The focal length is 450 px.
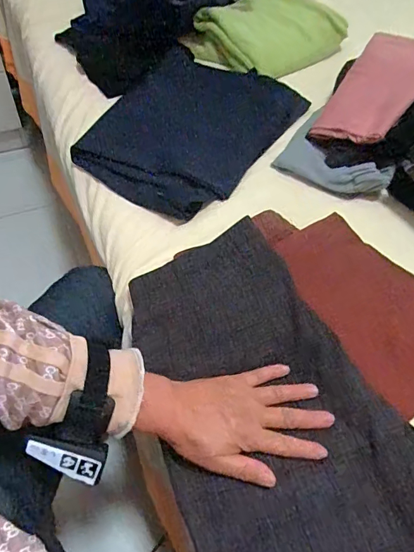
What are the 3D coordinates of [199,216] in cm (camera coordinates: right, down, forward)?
(-1.0, -7.7, 57.4)

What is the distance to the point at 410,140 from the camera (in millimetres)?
579

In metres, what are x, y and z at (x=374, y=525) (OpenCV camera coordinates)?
(0.139, 0.208, 0.390)

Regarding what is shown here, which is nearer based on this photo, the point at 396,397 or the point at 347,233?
the point at 396,397

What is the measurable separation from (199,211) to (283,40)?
421 mm

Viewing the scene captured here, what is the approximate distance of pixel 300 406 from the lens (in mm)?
436

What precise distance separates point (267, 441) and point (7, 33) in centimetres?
111.4

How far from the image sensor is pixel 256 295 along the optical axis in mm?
471

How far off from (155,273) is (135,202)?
0.467 feet

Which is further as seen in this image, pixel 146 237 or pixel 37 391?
pixel 146 237

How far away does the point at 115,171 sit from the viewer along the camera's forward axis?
24.36 inches

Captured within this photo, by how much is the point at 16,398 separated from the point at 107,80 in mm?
697

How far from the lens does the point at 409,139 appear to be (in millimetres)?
578

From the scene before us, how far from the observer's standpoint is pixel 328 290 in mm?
514

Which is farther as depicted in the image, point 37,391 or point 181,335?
point 181,335

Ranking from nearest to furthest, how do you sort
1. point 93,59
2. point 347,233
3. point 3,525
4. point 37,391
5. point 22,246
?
point 3,525
point 37,391
point 347,233
point 93,59
point 22,246

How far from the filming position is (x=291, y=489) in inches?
16.01

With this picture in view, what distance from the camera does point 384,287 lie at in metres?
0.51

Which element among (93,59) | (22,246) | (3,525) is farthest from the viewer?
(22,246)

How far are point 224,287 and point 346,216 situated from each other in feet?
0.64

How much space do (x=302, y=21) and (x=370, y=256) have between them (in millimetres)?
505

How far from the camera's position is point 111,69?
84.1 centimetres

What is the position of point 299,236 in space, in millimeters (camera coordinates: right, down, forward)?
(110, -48, 544)
